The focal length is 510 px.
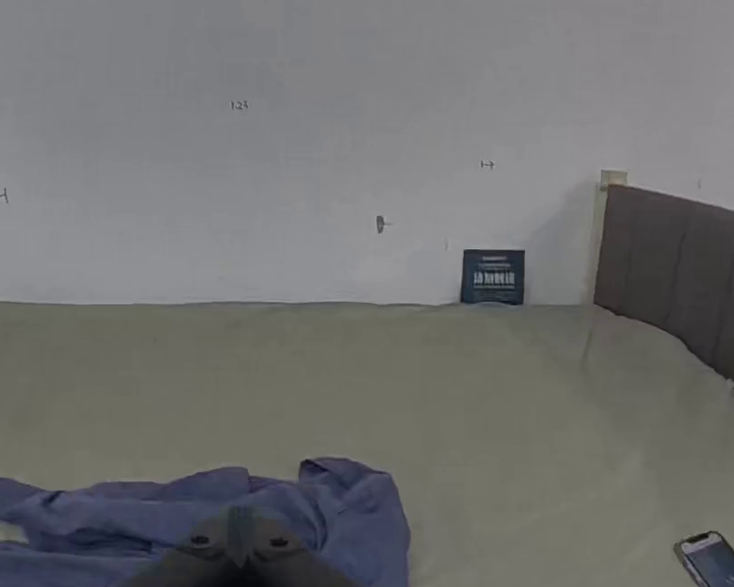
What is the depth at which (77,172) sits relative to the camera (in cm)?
108.0

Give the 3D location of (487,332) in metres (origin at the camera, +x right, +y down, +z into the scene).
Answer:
(0.252, 0.080, 1.054)

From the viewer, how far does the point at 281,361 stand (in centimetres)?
86.7

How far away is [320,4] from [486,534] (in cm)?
111.0

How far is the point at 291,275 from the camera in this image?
1242 millimetres

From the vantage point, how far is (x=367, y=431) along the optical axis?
2.189ft

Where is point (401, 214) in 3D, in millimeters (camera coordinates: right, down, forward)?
(87, -191, 1251)

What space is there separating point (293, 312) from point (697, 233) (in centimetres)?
87.8

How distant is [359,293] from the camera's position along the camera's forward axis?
4.214 feet

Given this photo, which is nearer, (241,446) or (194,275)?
(241,446)

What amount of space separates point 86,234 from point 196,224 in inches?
11.24

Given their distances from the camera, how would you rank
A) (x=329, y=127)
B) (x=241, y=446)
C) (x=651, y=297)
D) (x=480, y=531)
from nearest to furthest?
(x=480, y=531) → (x=241, y=446) → (x=651, y=297) → (x=329, y=127)

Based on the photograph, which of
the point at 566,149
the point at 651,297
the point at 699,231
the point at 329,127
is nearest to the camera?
the point at 699,231

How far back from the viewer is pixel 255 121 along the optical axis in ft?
3.702

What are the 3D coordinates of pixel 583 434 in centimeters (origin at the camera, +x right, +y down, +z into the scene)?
(30.9, 19.2, 67.3)

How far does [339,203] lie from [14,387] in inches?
32.40

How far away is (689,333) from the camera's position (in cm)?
90.5

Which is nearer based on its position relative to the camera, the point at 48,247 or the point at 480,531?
the point at 480,531

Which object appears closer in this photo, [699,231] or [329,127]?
[699,231]

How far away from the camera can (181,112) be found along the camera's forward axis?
1090mm

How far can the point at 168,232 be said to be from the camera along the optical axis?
3.810 ft

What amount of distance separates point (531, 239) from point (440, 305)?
318 millimetres

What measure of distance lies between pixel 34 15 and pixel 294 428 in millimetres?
1149
